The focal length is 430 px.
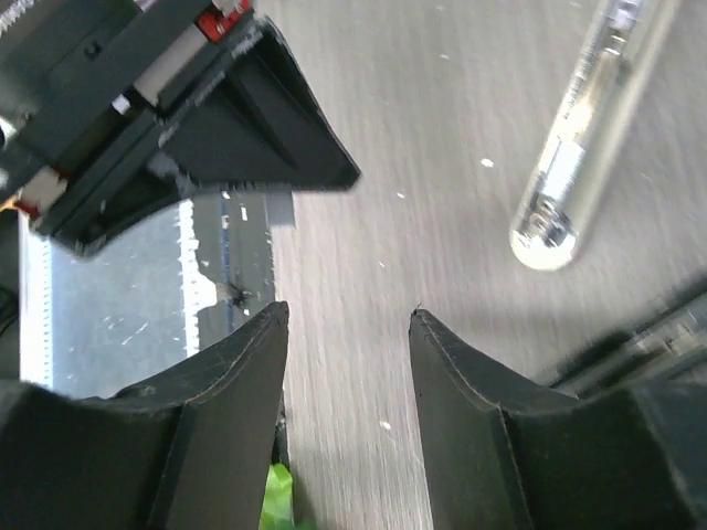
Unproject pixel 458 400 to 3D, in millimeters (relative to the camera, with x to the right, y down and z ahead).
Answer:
(20, 26, 82)

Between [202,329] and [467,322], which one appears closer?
[467,322]

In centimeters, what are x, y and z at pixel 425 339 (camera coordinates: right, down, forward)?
(1.9, 2.0, 11.6)

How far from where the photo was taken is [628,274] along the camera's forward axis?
0.22 m

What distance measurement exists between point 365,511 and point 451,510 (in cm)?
25.0

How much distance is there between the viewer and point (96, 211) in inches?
5.07

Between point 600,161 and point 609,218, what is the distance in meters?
0.03

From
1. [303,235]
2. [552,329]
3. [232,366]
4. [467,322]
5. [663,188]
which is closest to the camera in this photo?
[232,366]

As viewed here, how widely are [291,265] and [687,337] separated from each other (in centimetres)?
26.3

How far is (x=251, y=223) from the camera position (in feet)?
1.27

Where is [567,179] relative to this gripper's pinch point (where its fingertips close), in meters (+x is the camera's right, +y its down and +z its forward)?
(0.107, -0.060, 0.062)

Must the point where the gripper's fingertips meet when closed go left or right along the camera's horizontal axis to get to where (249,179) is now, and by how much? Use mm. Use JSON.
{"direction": "left", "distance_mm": 38}

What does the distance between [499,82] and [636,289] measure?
0.14 metres

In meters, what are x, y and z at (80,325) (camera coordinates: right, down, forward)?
(-0.365, 0.081, 0.569)

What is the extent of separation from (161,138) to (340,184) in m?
0.08

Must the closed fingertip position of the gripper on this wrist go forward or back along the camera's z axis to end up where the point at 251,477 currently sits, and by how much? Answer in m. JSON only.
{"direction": "back", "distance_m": 0.048}

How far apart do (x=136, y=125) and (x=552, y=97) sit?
21.9 cm

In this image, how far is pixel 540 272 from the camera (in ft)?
0.80

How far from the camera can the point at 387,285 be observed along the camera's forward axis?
30.3 centimetres

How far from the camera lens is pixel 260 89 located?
0.531 feet

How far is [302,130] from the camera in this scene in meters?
0.18

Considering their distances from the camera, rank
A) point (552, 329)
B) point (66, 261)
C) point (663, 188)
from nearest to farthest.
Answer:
1. point (663, 188)
2. point (552, 329)
3. point (66, 261)

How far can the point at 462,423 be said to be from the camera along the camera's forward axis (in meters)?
0.08

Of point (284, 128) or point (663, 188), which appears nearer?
point (284, 128)

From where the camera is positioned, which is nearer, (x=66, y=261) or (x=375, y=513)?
(x=375, y=513)

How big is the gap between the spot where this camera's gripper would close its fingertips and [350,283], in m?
0.17

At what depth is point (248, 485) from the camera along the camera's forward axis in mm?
98
